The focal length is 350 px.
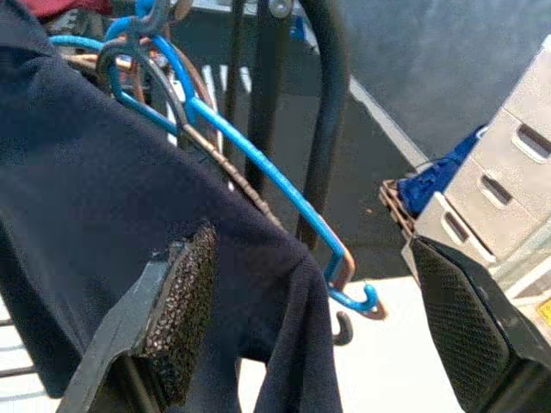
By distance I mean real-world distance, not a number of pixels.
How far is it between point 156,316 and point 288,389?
0.257ft

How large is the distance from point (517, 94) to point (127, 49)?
93.4cm

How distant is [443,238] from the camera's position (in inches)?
37.92

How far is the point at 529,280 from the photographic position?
848 mm

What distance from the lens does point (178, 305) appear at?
7.7 cm

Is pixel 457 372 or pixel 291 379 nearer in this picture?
pixel 457 372

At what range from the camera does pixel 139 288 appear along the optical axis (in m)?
0.079

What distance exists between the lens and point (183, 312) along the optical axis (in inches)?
3.05

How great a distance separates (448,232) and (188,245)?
3.257ft

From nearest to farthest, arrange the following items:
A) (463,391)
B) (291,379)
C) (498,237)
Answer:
(463,391), (291,379), (498,237)

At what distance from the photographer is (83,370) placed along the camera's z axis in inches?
2.59

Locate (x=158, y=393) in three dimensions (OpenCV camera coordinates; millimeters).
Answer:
(-24, 39, 73)

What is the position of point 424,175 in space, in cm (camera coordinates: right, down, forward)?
(50.9, -9.9, 121.0)

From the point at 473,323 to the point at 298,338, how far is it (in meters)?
0.063

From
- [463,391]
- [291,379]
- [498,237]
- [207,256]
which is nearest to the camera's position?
[463,391]

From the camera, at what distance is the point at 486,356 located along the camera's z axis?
0.241 ft

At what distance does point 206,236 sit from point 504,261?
945 mm

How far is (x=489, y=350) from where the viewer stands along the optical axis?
0.073 metres

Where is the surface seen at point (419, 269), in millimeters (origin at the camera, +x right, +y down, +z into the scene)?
(44, 20, 107)

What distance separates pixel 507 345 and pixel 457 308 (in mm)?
16

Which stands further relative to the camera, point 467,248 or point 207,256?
point 467,248

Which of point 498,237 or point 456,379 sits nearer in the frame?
point 456,379

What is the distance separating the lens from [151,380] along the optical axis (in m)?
0.070
